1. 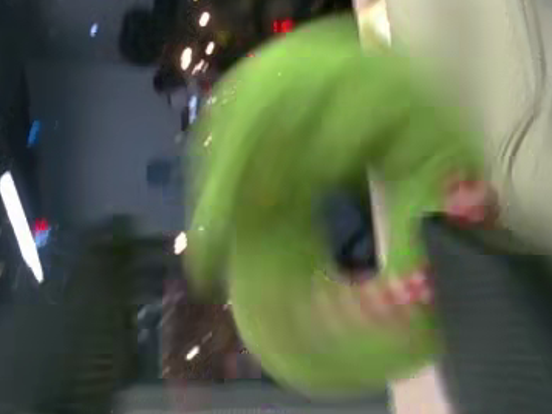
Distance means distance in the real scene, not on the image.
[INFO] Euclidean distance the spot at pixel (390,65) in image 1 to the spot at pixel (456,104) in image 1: 0.7 inches
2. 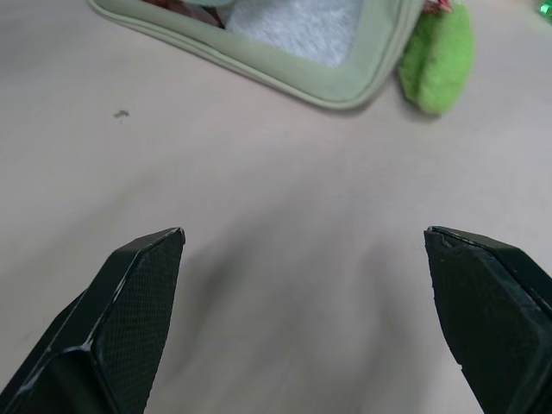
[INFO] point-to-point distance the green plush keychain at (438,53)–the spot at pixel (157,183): 7.0 inches
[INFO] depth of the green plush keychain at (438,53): 7.9 inches
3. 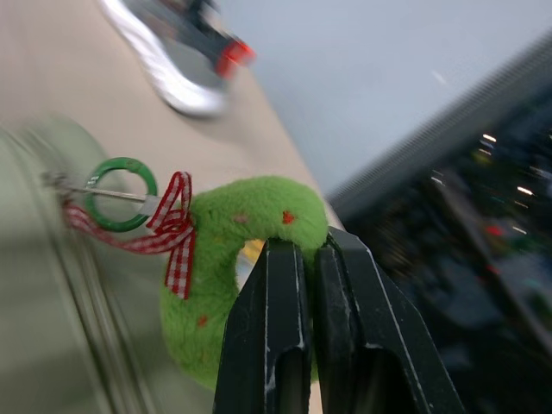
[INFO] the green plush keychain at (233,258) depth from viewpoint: 4.1 inches
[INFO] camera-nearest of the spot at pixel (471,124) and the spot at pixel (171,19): the spot at pixel (171,19)
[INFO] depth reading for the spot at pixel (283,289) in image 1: 4.3 inches
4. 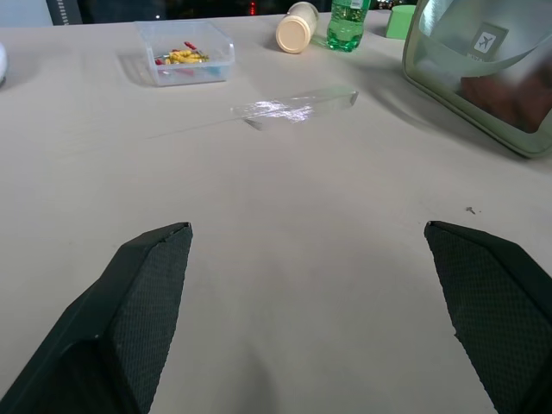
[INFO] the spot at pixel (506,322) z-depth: 2.6 inches
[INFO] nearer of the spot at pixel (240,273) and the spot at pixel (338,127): the spot at pixel (240,273)
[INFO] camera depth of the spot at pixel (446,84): 15.3 inches
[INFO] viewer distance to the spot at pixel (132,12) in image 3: 16.9 inches
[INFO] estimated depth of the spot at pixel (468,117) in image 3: 25.4 inches
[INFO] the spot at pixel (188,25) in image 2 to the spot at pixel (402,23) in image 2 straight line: 5.4 inches
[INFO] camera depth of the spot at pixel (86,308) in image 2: 2.4 inches
